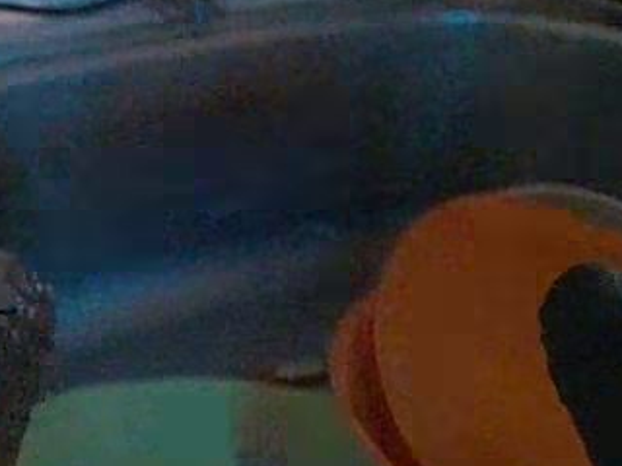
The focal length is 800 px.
Question: Depth-wise, the point at (x=364, y=26) or the point at (x=92, y=383): which comes first?
[1] the point at (x=92, y=383) [2] the point at (x=364, y=26)
Answer: [1] the point at (x=92, y=383)

Question: Between the point at (x=409, y=280) and the point at (x=288, y=39), which is further from where the shot was taken?
[1] the point at (x=288, y=39) [2] the point at (x=409, y=280)
Answer: [1] the point at (x=288, y=39)

Question: what depth is the point at (x=96, y=22) at
[1] 721 mm [2] 474 mm
Answer: [2] 474 mm

Question: Not the pixel distance, the real one: how far is the point at (x=409, y=280) from the point at (x=364, y=26)?
[1] 55 mm [2] 186 mm [3] 101 mm [4] 344 mm
Answer: [2] 186 mm

Question: Depth to the point at (x=370, y=420), please.
[1] 1630 mm [2] 763 mm [3] 357 mm [4] 3483 mm
Answer: [3] 357 mm

Question: Could you check if the point at (x=222, y=261) is closer to the camera than 220 mm?
[1] Yes [2] No
Answer: [2] No

